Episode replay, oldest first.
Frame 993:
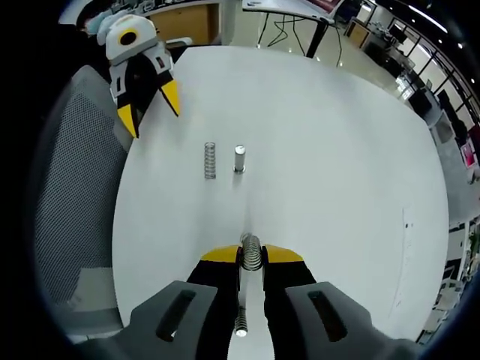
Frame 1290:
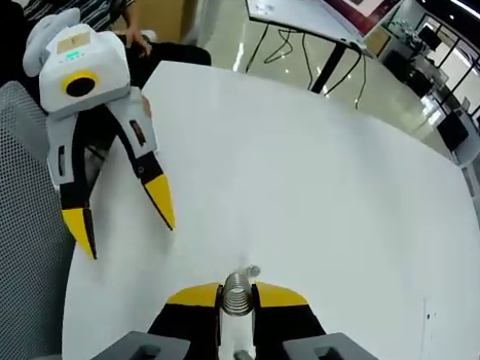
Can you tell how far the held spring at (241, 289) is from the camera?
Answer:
10.8 cm
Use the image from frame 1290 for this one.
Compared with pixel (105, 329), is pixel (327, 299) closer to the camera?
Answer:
Nope
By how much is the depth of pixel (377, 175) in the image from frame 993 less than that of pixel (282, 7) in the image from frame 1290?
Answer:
13.4 cm
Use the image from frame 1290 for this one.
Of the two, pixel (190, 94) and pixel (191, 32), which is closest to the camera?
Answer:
Pixel (190, 94)
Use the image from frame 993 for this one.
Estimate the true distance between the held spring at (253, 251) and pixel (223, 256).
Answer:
3.0 cm
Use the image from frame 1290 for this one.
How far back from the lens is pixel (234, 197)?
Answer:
27.8 cm
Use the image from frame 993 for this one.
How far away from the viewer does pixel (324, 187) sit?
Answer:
22.4 cm
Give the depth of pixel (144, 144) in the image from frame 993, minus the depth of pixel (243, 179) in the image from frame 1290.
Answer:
-6.6 cm
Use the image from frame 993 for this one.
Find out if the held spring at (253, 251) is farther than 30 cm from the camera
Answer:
Nope
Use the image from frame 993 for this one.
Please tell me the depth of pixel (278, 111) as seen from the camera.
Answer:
26.7 cm
